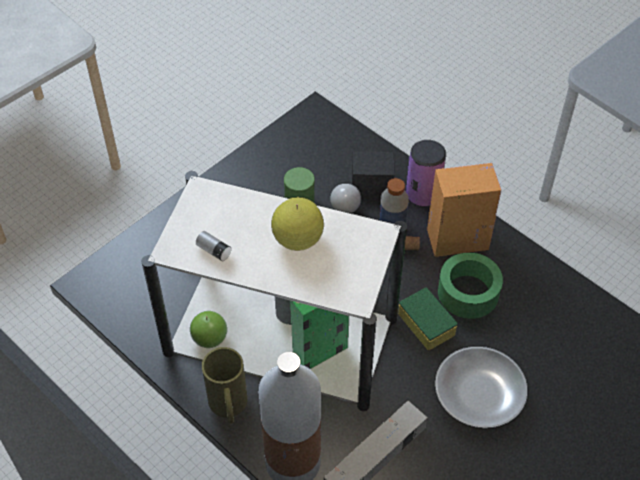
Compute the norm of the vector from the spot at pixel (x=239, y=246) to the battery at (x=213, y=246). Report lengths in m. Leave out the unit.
0.05
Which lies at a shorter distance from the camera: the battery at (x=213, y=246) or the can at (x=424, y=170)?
battery
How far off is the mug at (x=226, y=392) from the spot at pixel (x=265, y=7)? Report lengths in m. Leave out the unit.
1.99
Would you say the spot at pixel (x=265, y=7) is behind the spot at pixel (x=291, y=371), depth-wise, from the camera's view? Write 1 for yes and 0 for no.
1
